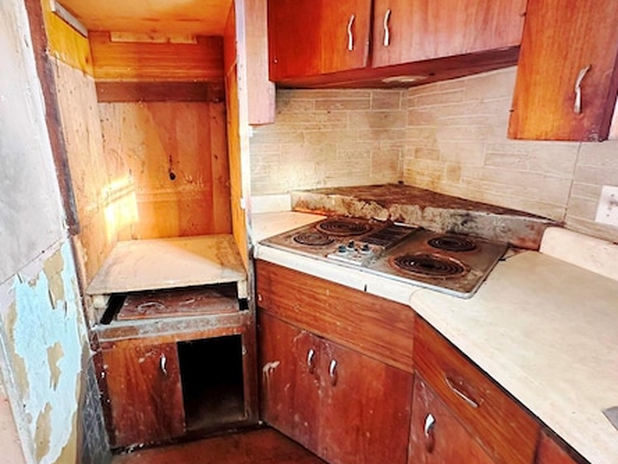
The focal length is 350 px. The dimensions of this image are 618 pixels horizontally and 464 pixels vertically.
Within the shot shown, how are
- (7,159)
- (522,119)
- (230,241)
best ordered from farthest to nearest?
1. (230,241)
2. (522,119)
3. (7,159)

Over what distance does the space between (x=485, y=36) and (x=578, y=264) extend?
0.75 metres

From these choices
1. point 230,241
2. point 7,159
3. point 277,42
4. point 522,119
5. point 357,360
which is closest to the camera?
point 7,159

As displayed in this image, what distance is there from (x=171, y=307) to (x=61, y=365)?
455 mm

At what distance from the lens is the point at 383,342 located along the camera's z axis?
3.69 feet

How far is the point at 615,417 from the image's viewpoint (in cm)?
62

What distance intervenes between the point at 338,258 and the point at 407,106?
111 cm

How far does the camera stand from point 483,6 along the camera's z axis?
1035 millimetres

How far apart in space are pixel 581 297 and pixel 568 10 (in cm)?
70

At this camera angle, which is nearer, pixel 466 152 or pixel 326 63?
pixel 326 63

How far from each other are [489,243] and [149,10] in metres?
1.53

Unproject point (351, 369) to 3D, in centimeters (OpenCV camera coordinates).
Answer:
(13, 47, 122)

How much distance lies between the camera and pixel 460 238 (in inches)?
55.9

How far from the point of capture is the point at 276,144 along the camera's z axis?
1812 mm

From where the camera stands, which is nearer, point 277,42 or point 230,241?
point 277,42

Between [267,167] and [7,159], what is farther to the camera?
[267,167]

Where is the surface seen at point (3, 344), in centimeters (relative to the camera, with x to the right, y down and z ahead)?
(-65, 24, 67)

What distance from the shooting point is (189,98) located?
5.47 ft

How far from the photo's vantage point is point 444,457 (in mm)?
955

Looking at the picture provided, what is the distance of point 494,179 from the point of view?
60.4 inches

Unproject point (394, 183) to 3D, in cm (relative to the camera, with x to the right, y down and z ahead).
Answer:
(46, -27, 205)

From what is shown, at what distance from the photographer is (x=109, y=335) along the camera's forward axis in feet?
4.10

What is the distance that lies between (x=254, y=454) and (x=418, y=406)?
80 centimetres
